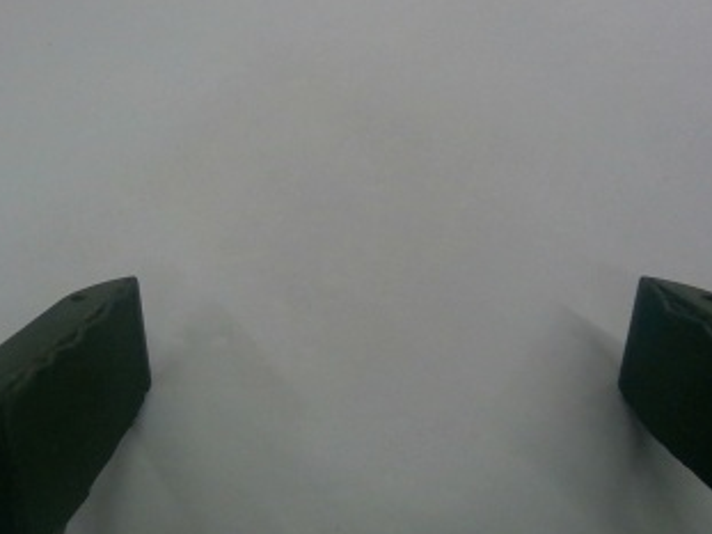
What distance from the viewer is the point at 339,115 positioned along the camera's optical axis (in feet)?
0.422

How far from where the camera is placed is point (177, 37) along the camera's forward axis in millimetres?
141

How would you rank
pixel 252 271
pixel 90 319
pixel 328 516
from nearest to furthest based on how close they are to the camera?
pixel 90 319 < pixel 328 516 < pixel 252 271

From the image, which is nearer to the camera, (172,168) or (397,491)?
(397,491)

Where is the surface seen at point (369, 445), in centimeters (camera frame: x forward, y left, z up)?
(9.3, -0.2, -3.3)

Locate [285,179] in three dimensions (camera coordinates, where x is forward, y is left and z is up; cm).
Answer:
(11.9, 1.7, 2.1)

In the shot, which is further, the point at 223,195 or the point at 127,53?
the point at 127,53

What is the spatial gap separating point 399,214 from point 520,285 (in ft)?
0.102

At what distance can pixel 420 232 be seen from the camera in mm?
114

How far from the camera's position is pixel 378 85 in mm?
134

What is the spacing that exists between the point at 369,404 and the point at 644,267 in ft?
0.224

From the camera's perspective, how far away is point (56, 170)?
118 millimetres

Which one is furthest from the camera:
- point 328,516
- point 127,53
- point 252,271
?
point 127,53

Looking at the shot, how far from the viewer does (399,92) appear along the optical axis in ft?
0.438

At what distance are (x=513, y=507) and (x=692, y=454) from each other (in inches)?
1.18

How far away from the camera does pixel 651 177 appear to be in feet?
0.404

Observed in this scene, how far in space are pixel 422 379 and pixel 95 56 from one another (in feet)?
0.408

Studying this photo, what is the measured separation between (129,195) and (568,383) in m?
0.105

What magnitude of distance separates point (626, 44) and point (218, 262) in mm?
130

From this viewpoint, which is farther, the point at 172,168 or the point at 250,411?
the point at 172,168

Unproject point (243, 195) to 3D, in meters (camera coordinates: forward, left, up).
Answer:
(0.116, 0.026, 0.017)

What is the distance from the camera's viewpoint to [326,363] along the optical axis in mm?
99

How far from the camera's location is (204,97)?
0.130m
